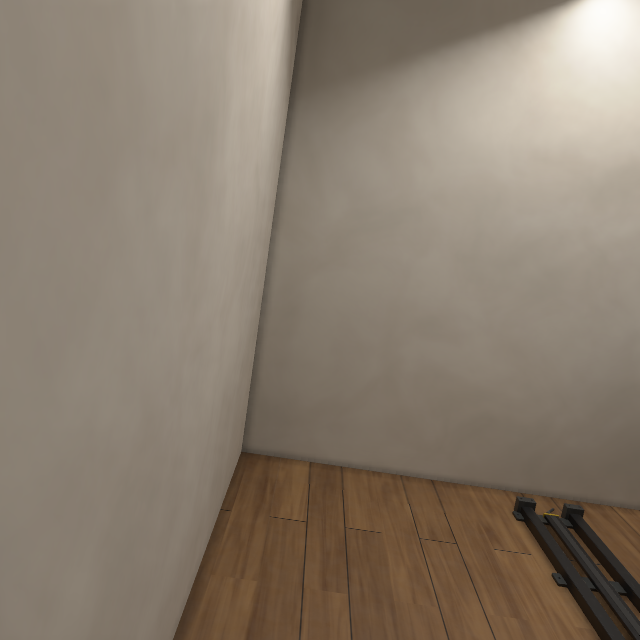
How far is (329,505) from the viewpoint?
86.38 inches

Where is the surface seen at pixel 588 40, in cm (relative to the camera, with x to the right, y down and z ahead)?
(101.3, -105.4, 226.1)

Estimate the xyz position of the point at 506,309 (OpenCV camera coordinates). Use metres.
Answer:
(0.758, -0.043, 2.436)

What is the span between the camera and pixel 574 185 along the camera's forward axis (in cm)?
235.1

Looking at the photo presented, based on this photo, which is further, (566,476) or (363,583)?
(566,476)

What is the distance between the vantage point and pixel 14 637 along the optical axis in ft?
1.68

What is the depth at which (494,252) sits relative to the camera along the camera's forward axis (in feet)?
7.87

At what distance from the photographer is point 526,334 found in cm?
245.2

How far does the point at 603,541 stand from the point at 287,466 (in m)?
1.24

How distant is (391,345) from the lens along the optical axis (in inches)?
97.06

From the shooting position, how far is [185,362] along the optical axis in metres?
1.07

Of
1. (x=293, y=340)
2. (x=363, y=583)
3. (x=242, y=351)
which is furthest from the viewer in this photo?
(x=293, y=340)

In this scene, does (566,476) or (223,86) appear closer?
(223,86)

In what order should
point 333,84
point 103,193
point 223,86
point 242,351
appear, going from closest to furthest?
point 103,193 → point 223,86 → point 242,351 → point 333,84

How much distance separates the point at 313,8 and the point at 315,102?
33.8 cm

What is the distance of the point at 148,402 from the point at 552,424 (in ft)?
6.86

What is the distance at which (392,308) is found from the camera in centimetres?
244.0

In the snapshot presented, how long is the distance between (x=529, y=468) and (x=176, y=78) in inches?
90.38

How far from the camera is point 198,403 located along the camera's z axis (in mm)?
1272

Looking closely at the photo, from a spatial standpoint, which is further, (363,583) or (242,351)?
(242,351)

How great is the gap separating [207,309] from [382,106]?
1438mm

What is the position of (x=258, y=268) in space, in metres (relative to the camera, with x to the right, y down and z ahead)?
(-0.217, -0.181, 2.111)

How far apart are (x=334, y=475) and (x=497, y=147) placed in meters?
1.46
